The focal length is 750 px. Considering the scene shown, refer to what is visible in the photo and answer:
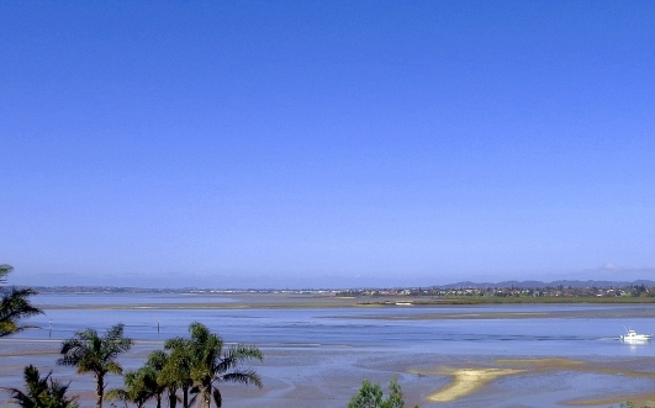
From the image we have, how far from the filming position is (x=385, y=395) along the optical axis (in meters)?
41.6

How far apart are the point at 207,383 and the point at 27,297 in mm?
9256

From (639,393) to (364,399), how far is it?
24029mm

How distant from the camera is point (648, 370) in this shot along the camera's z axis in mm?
52715

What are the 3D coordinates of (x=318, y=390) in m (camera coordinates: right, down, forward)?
(-0.43, 12.00, 48.44)

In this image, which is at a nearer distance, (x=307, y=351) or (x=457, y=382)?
(x=457, y=382)

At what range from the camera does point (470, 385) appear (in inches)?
1915

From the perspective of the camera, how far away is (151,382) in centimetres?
4099

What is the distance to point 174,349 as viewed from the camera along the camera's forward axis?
4006cm

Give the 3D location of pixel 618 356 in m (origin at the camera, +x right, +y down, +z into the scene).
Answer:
(25.73, 13.60, 63.09)

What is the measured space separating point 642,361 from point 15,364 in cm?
5425

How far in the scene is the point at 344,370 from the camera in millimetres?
57432

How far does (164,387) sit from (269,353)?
1229 inches

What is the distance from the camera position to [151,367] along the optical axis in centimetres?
4143

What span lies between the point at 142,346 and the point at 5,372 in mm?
18984

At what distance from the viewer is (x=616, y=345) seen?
244 ft

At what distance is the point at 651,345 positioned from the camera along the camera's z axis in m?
73.1

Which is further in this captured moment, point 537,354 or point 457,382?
point 537,354

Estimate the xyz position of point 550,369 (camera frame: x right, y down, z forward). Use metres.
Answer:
(17.19, 12.79, 55.63)

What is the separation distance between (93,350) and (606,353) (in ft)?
153
